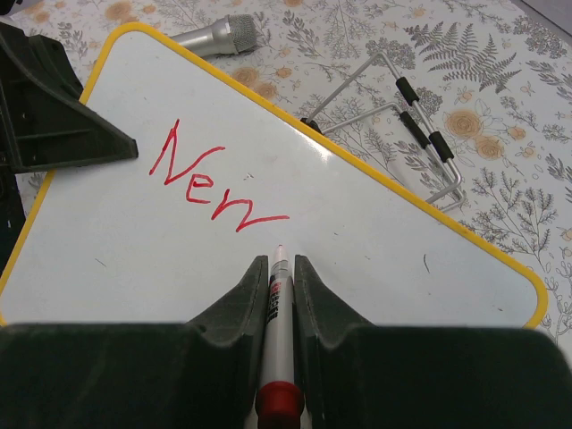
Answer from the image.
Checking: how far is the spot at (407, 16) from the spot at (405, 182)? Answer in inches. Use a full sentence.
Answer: A string stretched from the spot at (407, 16) to the spot at (405, 182) would measure 10.4 inches.
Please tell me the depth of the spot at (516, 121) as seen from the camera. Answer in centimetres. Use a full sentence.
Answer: The spot at (516, 121) has a depth from the camera of 40.5 centimetres.
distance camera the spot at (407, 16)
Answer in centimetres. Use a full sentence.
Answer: The camera is separated from the spot at (407, 16) by 48.8 centimetres.
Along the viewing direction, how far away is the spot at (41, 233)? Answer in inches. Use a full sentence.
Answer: Seen from the camera, the spot at (41, 233) lies at a depth of 10.9 inches.
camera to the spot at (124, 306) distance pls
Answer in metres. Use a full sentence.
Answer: In camera coordinates, the spot at (124, 306) has a depth of 0.270 metres.
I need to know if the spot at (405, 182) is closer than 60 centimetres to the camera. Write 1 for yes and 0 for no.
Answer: 1
